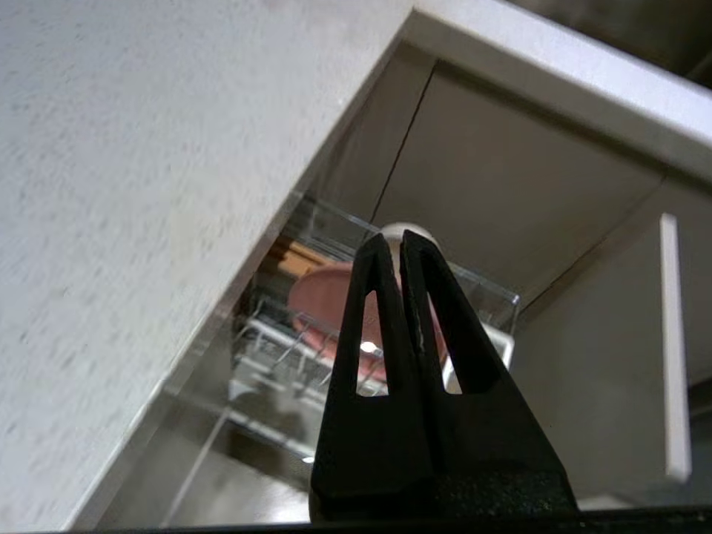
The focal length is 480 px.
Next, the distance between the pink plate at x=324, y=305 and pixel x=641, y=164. 431 millimetres
